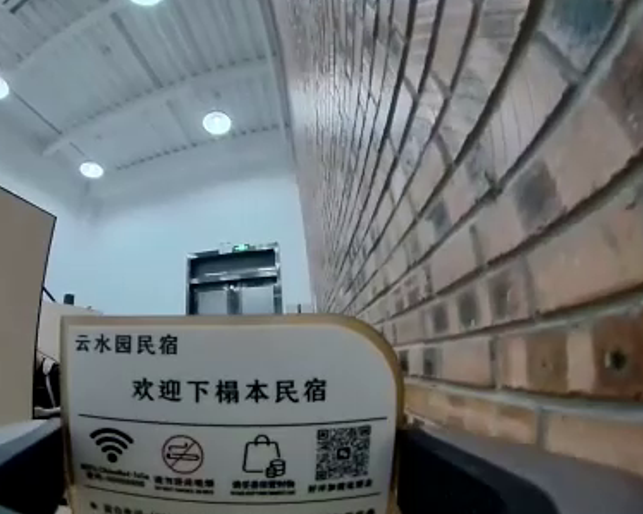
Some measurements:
### Point to the card stand. (Use "can't see it" if it's out of view.)
(x=231, y=459)

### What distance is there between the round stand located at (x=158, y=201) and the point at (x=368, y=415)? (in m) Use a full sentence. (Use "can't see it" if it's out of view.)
can't see it

